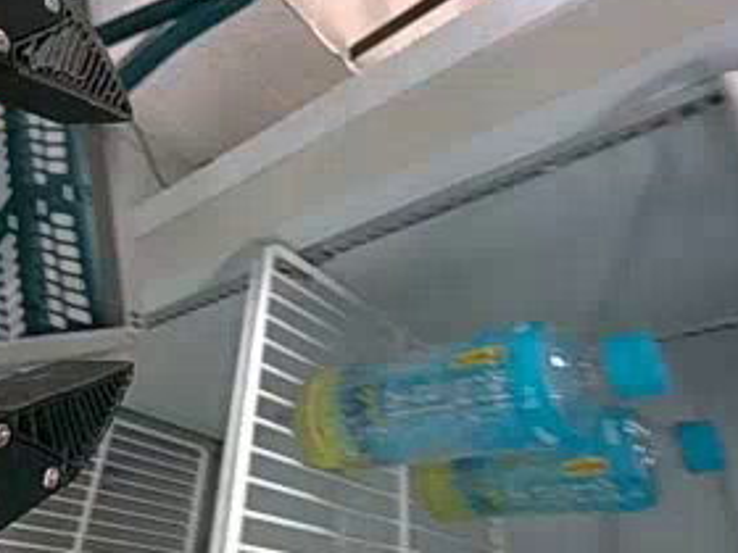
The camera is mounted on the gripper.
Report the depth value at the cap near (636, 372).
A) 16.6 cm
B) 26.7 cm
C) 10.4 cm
B
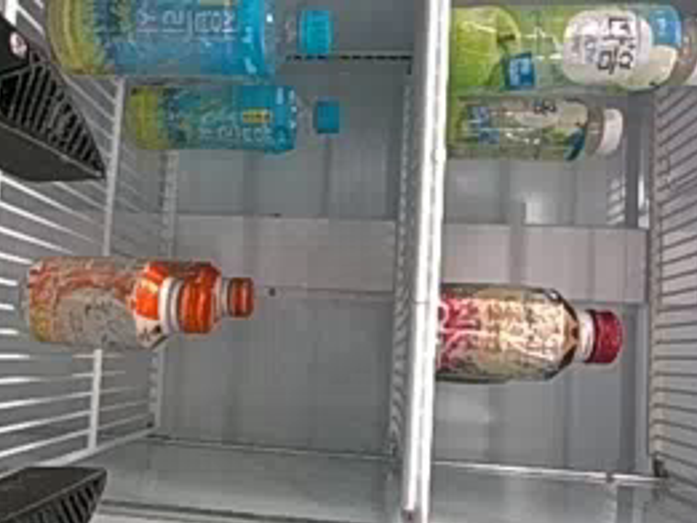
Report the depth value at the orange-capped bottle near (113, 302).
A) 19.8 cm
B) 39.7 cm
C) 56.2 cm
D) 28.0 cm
B
